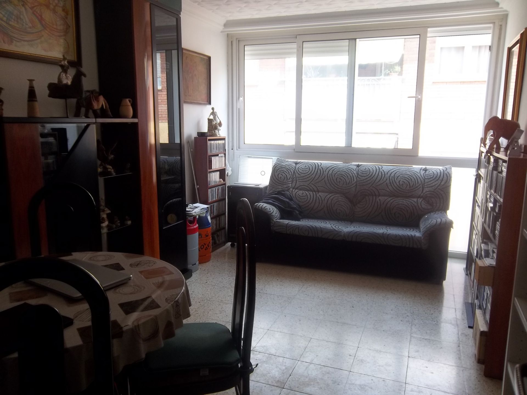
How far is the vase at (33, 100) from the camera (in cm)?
239.5
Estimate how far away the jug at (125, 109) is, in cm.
300.9
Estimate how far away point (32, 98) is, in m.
2.37
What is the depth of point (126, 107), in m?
2.96
